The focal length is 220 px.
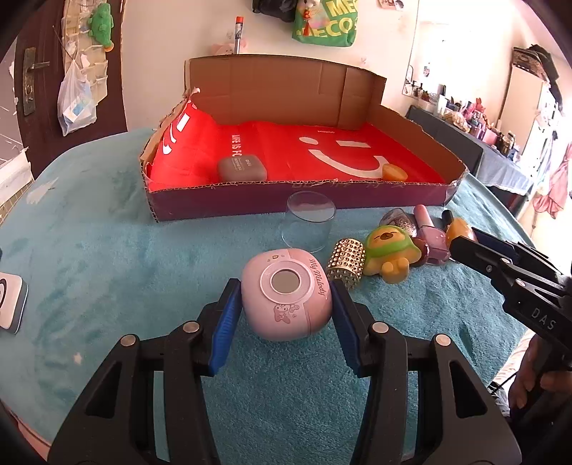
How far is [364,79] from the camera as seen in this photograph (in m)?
0.338

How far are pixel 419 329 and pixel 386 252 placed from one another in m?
0.065

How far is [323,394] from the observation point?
95 mm

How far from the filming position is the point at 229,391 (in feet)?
0.302

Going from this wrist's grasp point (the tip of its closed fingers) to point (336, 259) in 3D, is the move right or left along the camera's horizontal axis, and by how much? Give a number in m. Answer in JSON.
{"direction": "right", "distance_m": 0.036}

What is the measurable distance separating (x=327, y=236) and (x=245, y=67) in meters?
0.319

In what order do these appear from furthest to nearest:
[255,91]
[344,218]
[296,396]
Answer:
[255,91]
[344,218]
[296,396]

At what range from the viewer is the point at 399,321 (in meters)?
0.131

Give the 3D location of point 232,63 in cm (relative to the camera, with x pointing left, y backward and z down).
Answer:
(8.6, -28.6, -27.4)

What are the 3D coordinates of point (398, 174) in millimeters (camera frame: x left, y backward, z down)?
(-150, -256, -71)

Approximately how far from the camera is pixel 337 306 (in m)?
0.098

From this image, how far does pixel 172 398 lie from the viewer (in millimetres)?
42

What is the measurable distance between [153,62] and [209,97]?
40.72 inches

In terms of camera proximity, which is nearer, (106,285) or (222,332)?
(222,332)

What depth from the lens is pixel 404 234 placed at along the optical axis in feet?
0.496

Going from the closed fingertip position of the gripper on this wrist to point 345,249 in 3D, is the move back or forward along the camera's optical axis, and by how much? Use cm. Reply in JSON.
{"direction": "forward", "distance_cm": 1.9}

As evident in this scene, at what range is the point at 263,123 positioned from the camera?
36.6 centimetres

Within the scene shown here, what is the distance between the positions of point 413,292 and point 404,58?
1.517 metres

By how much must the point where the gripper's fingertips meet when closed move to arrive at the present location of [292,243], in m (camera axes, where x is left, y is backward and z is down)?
(-0.007, -0.048, -0.022)

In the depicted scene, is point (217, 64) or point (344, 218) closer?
point (344, 218)

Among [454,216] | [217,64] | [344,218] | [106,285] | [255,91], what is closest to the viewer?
[106,285]

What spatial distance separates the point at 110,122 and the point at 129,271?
4.066 feet

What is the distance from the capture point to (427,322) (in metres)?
0.130

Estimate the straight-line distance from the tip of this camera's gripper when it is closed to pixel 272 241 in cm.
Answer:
5.3

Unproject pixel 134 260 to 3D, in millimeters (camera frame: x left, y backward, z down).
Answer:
(119, -144, 26)

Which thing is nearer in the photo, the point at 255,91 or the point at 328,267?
the point at 328,267

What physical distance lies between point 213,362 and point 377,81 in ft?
1.567
